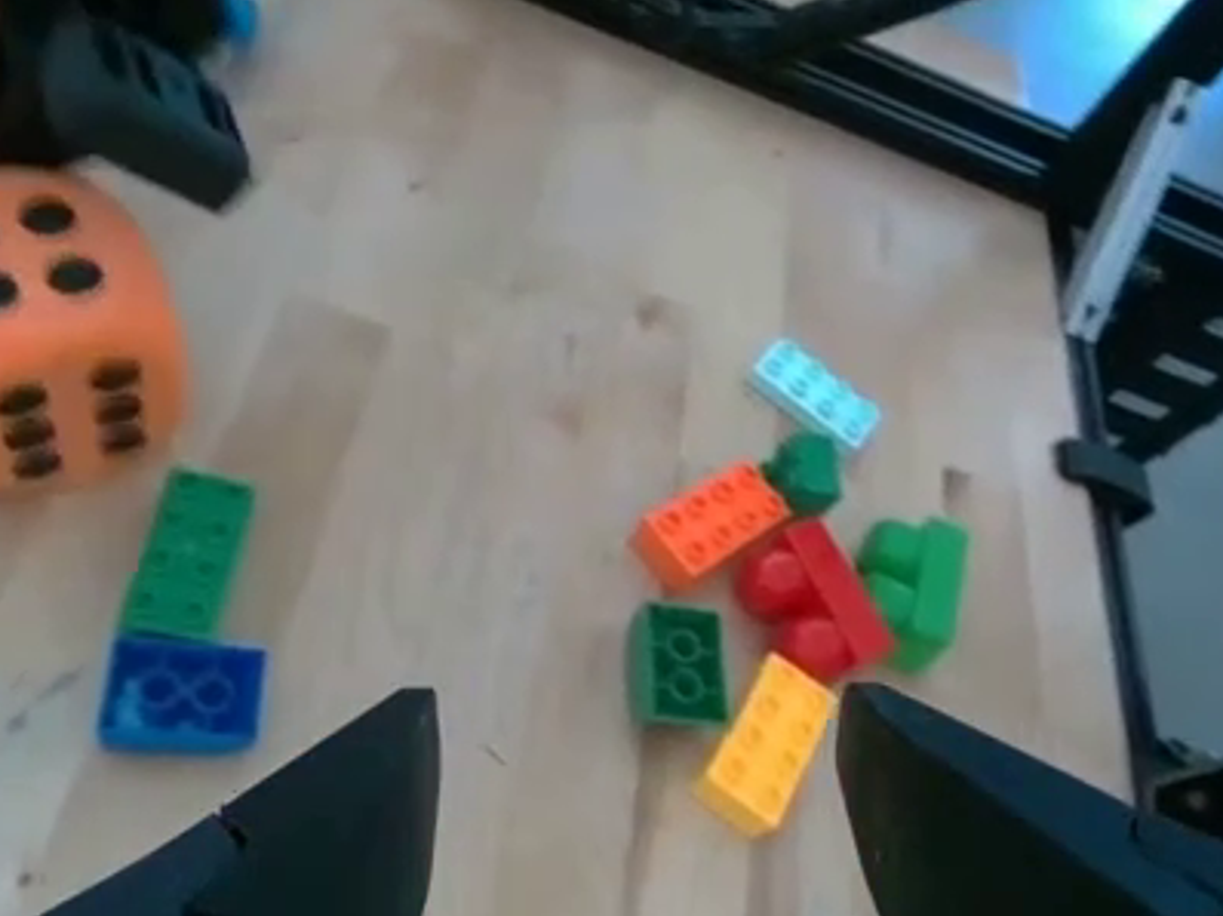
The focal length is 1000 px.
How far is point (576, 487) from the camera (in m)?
0.429
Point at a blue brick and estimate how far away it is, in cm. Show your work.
Position in the image: (182, 696)
Endpoints: (104, 691), (260, 703)
Apparent span = sqrt((260 - 104)^2 + (703 - 691)^2) = 156 px
Real span ≈ 4.9 cm
Distance from the camera = focal length * real span / apparent span = 1000 * 4.9 / 156 = 31.4 cm
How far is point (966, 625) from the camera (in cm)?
45.7
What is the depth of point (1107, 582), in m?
0.500
